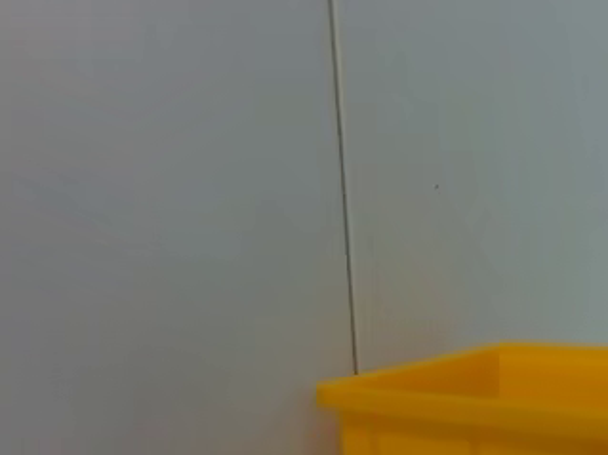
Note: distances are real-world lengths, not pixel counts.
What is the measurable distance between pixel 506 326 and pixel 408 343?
9.7cm

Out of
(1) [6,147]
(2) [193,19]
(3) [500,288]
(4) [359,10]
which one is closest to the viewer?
(1) [6,147]

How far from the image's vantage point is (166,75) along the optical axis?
514 millimetres

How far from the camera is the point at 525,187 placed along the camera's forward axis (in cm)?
72.3

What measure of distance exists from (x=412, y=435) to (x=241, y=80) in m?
0.182

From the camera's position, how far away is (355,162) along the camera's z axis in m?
0.606

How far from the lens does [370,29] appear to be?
0.618 m

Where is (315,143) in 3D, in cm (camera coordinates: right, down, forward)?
(0.6, -4.2, 58.3)

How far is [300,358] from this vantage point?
0.568 m

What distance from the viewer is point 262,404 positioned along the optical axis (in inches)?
21.57

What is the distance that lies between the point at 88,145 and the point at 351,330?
18.4cm

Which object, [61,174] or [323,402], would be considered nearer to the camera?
[61,174]

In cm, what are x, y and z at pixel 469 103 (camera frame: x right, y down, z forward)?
(9.7, -7.3, 68.2)

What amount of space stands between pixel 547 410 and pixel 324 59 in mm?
221

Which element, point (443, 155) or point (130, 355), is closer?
point (130, 355)

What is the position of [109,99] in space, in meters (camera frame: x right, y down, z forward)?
(-0.080, -0.053, 0.491)

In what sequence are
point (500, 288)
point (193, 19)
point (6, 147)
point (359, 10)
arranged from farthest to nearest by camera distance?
point (500, 288), point (359, 10), point (193, 19), point (6, 147)

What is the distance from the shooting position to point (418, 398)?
513 millimetres

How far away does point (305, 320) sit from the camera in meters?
0.573

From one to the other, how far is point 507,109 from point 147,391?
0.320 meters

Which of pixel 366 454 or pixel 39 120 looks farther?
pixel 366 454

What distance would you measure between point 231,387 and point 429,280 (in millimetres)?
160

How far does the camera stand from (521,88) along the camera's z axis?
2.370 ft
